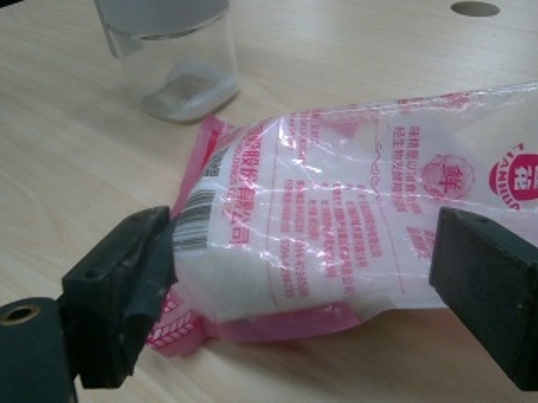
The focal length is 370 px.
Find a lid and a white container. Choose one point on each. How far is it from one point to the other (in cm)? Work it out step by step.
Lid: at (138, 17), depth ≈ 22.1 cm
White container: at (168, 36), depth ≈ 22.8 cm
Difference across the image ≈ 1.8 cm
Depth difference = 22.8 − 22.1 = 0.7 cm
Total distance = √(difference across the image² + depth difference²) = √(1.8² + 0.7²) = 1.9 cm
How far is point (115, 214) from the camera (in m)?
0.216
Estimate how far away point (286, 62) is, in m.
0.337
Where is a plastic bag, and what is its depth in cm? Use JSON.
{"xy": [320, 187], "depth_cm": 15.3}
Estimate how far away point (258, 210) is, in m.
0.144
